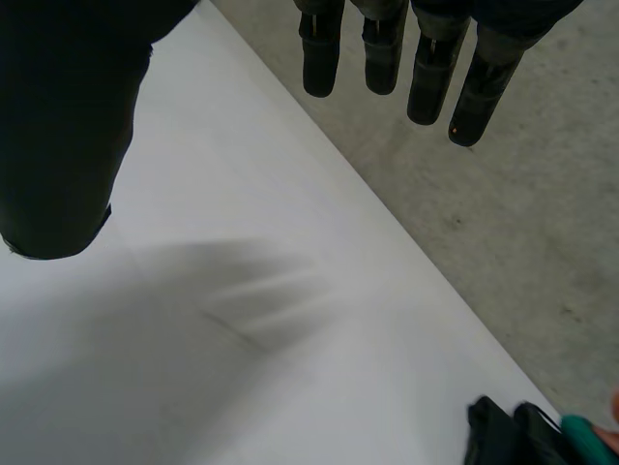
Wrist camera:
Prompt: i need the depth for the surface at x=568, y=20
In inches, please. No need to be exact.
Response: Close to 22 in.

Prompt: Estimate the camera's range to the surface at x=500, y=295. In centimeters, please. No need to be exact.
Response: Roughly 60 cm from the viewpoint.

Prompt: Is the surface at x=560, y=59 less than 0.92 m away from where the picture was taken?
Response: yes

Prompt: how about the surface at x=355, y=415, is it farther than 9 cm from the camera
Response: yes

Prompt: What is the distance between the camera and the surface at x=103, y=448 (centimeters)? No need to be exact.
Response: Maybe 13 cm.

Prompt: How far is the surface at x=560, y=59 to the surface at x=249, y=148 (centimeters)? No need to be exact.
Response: They're about 49 cm apart.

